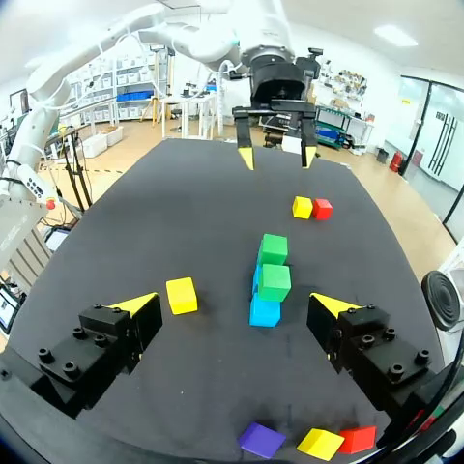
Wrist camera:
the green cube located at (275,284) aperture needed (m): 0.033
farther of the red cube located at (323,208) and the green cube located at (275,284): red cube
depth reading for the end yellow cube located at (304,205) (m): 0.377
